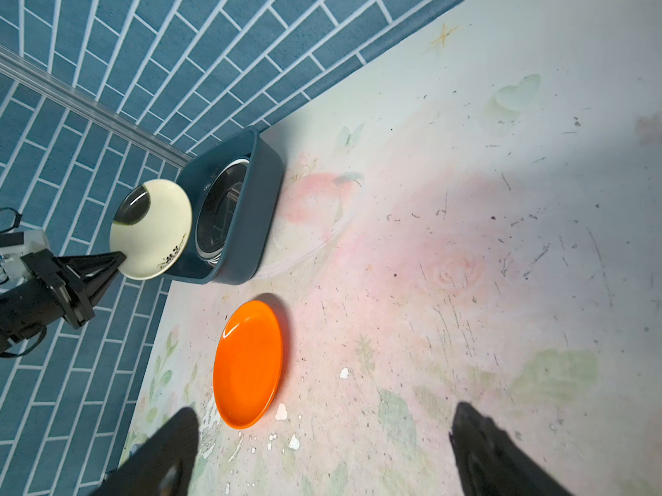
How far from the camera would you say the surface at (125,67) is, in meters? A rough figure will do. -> 0.53 meters
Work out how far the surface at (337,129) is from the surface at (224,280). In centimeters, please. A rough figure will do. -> 27 centimeters
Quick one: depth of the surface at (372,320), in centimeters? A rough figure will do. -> 28 centimeters
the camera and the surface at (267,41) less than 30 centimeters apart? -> no
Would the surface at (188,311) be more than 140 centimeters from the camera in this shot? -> no
